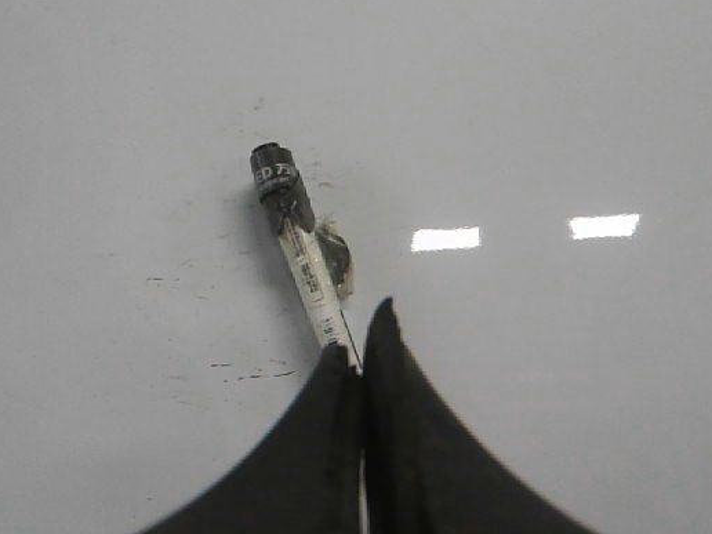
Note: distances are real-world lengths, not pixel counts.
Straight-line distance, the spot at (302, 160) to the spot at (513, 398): 14.8 centimeters.
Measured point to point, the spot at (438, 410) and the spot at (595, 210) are 24.8 centimeters apart.
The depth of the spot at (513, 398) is 31.3 centimeters.
